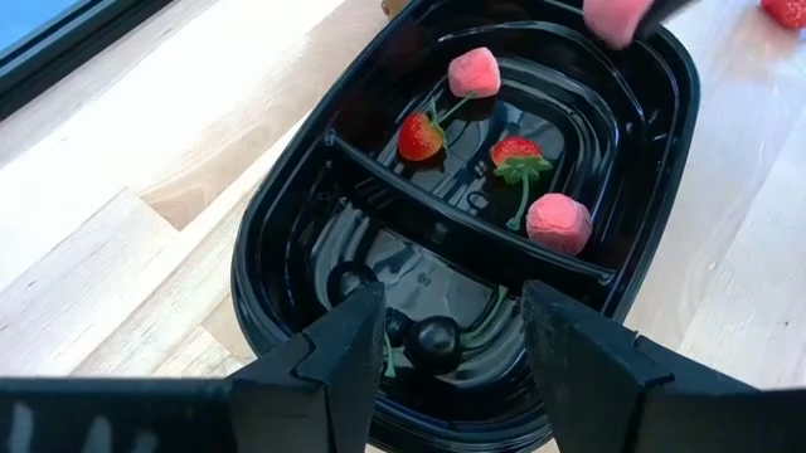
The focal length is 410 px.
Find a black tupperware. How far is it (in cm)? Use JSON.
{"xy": [379, 218], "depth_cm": 21.5}
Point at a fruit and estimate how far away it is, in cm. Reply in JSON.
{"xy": [519, 161], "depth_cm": 21.5}
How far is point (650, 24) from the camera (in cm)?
16.4
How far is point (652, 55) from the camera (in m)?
0.207
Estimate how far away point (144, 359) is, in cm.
19.4
